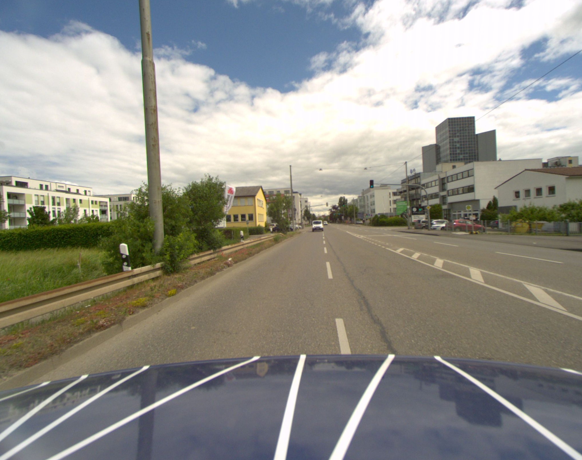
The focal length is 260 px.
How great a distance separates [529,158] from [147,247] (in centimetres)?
7378

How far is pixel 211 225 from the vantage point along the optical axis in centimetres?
1054

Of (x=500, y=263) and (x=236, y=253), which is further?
(x=236, y=253)

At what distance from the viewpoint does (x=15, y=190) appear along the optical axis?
59.9 metres

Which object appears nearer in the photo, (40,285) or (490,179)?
(40,285)

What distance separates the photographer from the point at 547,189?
1258 inches

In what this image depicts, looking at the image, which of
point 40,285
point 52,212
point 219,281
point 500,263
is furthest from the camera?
point 52,212

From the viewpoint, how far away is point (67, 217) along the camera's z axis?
57336 mm

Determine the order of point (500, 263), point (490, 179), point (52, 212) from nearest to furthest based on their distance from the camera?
point (500, 263) < point (490, 179) < point (52, 212)

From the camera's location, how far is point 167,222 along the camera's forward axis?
7.41 m

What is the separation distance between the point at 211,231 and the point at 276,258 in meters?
3.79

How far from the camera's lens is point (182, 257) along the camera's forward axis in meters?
6.98

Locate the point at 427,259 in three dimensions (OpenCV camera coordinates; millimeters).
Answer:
(5433, 1181, 10138)

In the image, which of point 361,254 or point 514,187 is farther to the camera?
point 514,187

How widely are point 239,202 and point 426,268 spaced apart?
49426mm

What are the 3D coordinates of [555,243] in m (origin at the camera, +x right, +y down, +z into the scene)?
(14.34, 0.76, 13.48)

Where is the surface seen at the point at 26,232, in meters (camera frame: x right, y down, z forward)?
(-33.71, 0.24, 35.17)

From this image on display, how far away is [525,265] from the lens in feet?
27.6

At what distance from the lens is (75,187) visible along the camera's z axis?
77.6 meters

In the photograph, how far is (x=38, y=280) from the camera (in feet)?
37.0

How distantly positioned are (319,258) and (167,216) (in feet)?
21.9

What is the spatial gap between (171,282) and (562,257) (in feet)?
45.8

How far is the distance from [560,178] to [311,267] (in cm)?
3891
